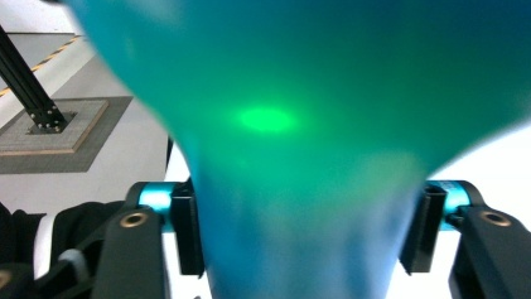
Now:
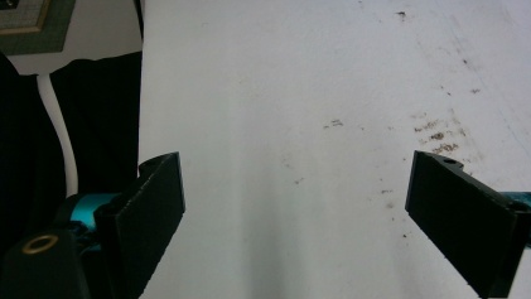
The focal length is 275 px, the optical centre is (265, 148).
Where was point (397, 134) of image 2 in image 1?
out of view
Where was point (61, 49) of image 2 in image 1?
[86, 169]
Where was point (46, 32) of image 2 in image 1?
[79, 153]
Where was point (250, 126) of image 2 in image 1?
out of view
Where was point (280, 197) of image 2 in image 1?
out of view
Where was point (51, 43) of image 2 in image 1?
[79, 163]
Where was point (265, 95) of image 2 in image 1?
hidden
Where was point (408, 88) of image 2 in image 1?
hidden
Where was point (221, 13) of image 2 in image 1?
hidden
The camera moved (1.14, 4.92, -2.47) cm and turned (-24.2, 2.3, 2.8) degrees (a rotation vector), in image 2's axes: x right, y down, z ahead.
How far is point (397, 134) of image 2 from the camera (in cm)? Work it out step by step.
Match in image 1: out of view, so can't triangulate
Estimated depth ≈ 21.9 cm
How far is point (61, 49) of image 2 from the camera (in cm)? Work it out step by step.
Match in image 1: (86, 169)
Lens distortion: small
Corrected for the turn = (86, 169) rotated by (24.2, -2.3, -2.8) degrees = (58, 58)
Parallax in y = 58 − 49 = 9 px, too small to triangulate
Estimated depth ≈ 108.9 cm
